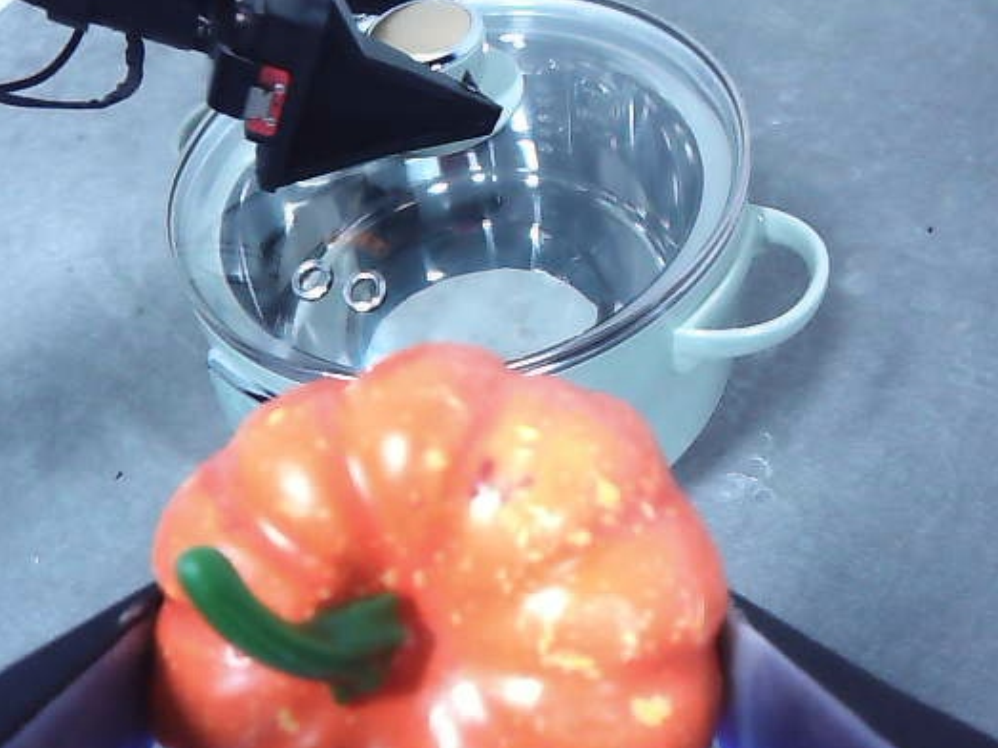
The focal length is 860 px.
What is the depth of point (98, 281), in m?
0.564
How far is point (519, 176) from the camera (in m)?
0.455
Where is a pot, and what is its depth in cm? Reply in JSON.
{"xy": [584, 245], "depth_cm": 46.3}
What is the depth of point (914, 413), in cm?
41.8
